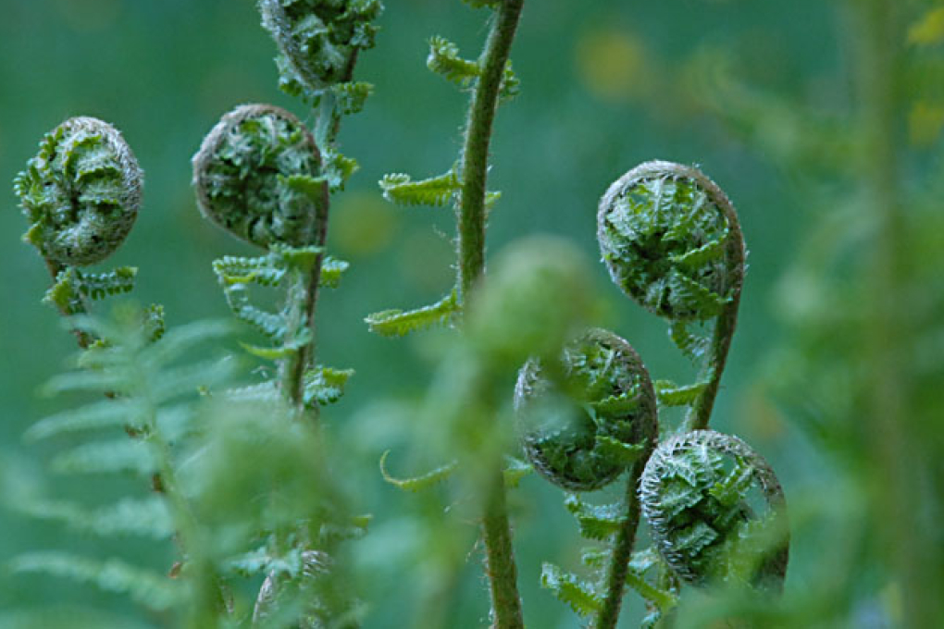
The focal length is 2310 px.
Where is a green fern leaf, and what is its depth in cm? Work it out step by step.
Pixel: (106, 575)
Edges: (13, 561), (186, 596)
Size in pixels = √((186 - 13)² + (596 - 561)²) = 177 px
Physical size ≈ 3.3 cm
Distance from the camera = focal length × physical size / size in pixels = 2310 × 3.3 / 177 = 43.1 cm
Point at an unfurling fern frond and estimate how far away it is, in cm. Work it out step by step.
Pixel: (716, 511)
Edges: (663, 442), (778, 589)
Size in pixels = √((778 - 663)² + (589 - 442)²) = 187 px
Physical size ≈ 3.8 cm
Distance from the camera = focal length × physical size / size in pixels = 2310 × 3.8 / 187 = 46.9 cm
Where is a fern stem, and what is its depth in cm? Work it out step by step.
Pixel: (722, 318)
Edges: (704, 427), (728, 198)
Size in pixels = √((728 - 704)² + (427 - 198)²) = 230 px
Physical size ≈ 5.0 cm
Distance from the camera = focal length × physical size / size in pixels = 2310 × 5.0 / 230 = 50.2 cm
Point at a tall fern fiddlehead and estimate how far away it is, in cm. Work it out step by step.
Pixel: (677, 263)
Edges: (649, 163), (706, 425)
Size in pixels = √((706 - 649)² + (425 - 163)²) = 268 px
Physical size ≈ 5.7 cm
Distance from the camera = focal length × physical size / size in pixels = 2310 × 5.7 / 268 = 49.1 cm
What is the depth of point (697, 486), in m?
0.47
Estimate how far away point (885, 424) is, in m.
0.35
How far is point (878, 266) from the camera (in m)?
0.35
